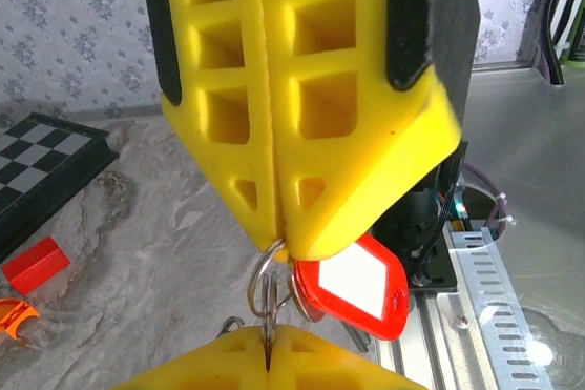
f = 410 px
> If paper is unrolled rightward across the image from beyond both, which of the red block @ x=41, y=262 or the red-tagged key @ x=358, y=285 vanishes under it first?
the red block
> A shout from the camera bounces off each object. Which of the red-tagged key @ x=358, y=285 or the red block @ x=41, y=262 sends its echo back quicker?
the red-tagged key
> In a camera frame with z pointing forward, is the z-offset from the red block @ x=41, y=262 to the red-tagged key @ x=358, y=285 positive or negative?
negative
> Suppose the picture is mirrored top-to-bottom. Is the red block @ x=41, y=262 then to the right or left of the red-tagged key @ x=358, y=285?
left
